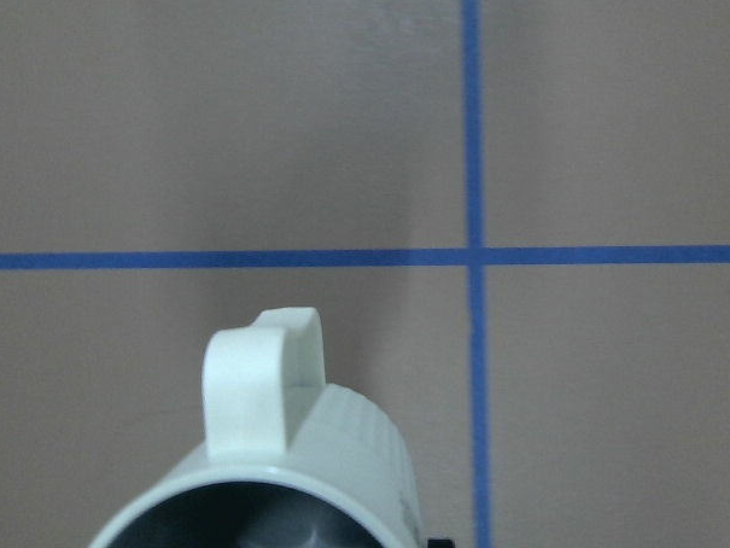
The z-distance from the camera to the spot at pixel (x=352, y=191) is 330 mm.
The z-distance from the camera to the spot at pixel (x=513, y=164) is 321 mm.
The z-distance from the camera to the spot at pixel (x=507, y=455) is 330 mm.
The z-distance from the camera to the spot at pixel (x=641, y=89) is 312 mm.
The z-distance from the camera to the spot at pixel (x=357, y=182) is 329 mm.
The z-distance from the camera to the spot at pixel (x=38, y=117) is 344 mm.
